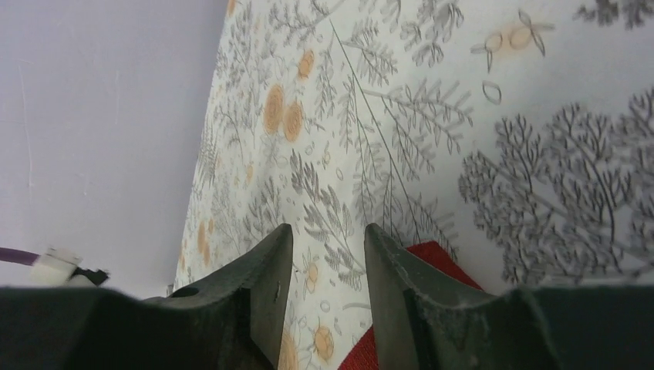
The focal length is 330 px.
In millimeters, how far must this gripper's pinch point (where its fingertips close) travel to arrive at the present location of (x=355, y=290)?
36

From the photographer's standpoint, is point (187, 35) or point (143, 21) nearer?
point (143, 21)

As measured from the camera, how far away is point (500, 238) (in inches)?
4.04

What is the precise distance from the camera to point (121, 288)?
0.642 metres

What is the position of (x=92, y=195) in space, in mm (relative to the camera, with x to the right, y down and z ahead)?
(-380, 10, 528)

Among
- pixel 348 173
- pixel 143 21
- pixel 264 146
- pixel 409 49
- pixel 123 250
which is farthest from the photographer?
pixel 123 250

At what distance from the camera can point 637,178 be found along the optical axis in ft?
0.249

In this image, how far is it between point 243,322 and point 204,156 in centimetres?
43.8

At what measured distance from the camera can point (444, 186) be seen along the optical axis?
0.398 feet

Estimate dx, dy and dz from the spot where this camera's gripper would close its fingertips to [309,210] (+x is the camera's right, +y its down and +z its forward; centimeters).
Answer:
(-1.2, -0.5, 5.6)

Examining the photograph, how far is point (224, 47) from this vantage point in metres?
0.419

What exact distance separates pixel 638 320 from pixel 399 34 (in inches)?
5.55

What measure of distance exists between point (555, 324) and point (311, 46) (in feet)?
0.710

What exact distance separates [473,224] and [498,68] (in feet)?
0.168

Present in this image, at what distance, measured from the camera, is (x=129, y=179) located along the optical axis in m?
0.541

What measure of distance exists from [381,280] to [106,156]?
0.545 m

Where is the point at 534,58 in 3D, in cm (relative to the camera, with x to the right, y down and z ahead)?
(6.0, -3.8, 9.7)

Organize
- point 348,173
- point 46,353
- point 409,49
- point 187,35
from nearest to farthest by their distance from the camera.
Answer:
1. point 46,353
2. point 409,49
3. point 348,173
4. point 187,35

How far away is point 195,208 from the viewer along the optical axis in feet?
1.652

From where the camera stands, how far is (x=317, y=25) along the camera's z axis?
21.2cm

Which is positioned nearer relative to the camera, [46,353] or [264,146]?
[46,353]

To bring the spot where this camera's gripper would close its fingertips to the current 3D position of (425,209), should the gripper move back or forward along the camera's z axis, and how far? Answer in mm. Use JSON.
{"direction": "back", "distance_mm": 21}

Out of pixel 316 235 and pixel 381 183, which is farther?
pixel 316 235

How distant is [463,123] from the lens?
0.382 feet

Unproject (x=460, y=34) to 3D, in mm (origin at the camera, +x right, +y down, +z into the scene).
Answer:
(47, -56, 120)

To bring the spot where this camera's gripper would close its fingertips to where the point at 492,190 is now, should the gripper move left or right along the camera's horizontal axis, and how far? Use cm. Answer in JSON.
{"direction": "right", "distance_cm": 5.3}
